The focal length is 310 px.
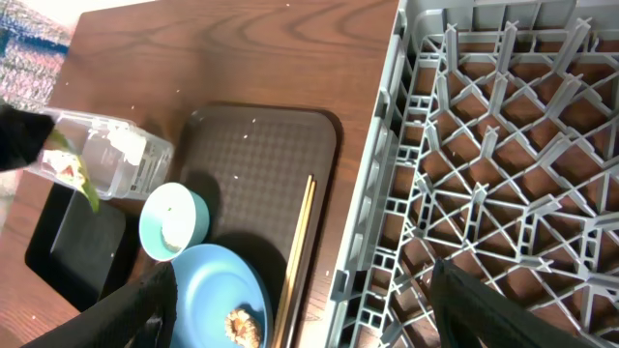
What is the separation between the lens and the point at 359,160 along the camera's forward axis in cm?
42.6

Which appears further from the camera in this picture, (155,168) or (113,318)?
(155,168)

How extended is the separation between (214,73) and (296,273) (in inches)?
15.53

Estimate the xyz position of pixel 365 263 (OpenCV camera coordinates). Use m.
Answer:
(0.066, 0.103, 0.354)

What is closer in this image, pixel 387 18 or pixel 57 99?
pixel 387 18

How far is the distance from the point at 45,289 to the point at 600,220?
921 millimetres

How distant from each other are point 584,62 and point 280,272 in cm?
43.3

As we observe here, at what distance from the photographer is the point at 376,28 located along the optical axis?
46.2cm

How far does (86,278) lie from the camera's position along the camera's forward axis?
23.64 inches

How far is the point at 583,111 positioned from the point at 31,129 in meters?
0.62

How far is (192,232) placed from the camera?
1.526ft

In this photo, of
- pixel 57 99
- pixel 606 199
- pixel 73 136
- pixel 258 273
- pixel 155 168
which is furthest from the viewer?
pixel 57 99

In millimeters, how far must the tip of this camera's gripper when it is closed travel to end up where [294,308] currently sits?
344

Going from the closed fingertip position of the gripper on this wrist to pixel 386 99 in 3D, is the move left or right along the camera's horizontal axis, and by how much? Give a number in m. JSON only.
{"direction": "right", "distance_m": 0.086}

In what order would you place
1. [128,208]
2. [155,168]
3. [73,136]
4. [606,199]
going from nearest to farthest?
[606,199], [155,168], [128,208], [73,136]

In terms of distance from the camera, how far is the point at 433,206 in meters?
0.36

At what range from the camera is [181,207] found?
52.9 centimetres

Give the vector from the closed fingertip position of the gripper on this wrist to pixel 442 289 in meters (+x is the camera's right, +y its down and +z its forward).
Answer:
(0.042, 0.001, 0.001)

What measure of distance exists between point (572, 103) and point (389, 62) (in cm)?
20.0

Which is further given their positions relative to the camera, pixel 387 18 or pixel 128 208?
pixel 128 208

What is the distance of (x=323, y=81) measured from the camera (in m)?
0.48

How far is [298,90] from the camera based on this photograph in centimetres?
49.7

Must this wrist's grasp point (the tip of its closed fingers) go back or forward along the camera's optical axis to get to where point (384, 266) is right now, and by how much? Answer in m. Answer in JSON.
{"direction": "forward", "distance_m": 0.274}

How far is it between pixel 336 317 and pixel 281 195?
19.7 centimetres

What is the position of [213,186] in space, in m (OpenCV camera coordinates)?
(-0.155, 0.023, 0.521)

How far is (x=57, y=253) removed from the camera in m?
0.66

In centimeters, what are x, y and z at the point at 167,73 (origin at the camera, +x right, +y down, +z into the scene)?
(-28.7, -20.4, 64.7)
